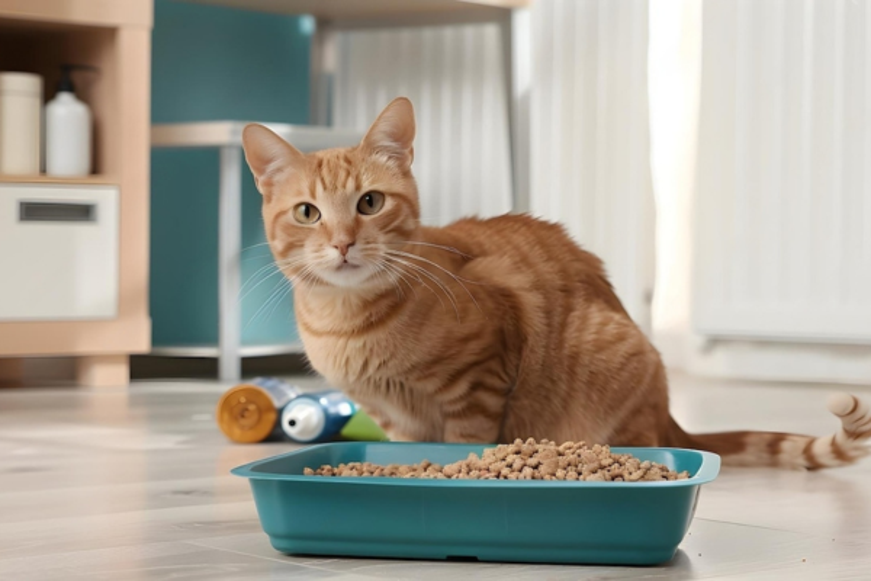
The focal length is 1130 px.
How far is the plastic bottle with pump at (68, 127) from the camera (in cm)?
262.7
